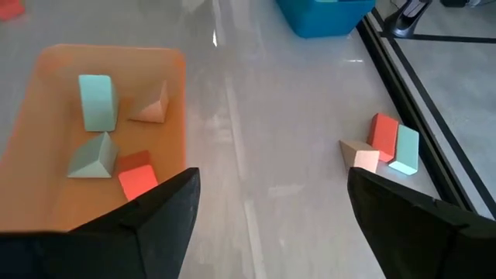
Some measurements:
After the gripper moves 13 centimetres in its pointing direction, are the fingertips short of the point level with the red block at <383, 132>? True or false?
true

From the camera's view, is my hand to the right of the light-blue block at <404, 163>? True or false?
false

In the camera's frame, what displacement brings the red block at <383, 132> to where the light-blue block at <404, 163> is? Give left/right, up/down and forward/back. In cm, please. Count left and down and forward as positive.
[-2, +4, -2]

